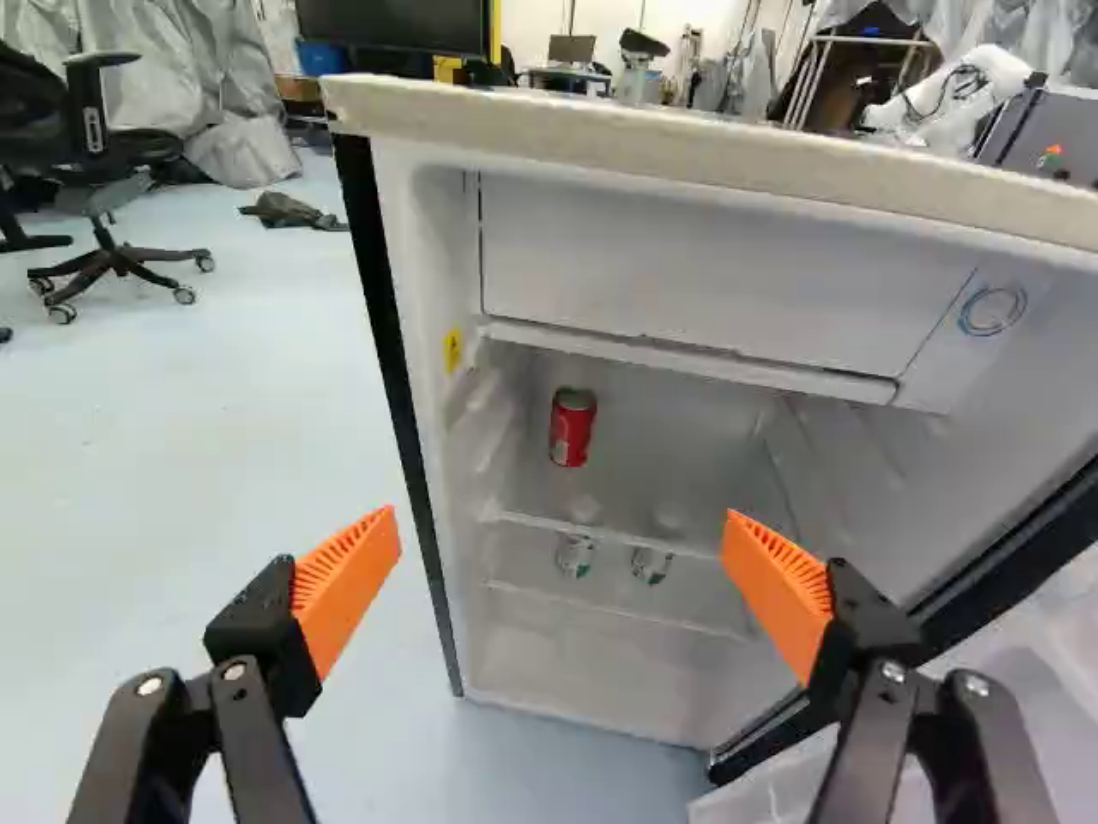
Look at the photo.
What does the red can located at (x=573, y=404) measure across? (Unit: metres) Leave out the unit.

0.053

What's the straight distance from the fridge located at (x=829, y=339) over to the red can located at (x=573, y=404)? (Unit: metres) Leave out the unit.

0.284

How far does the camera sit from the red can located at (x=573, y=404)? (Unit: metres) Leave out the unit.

0.515

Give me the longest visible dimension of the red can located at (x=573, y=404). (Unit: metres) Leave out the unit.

0.107

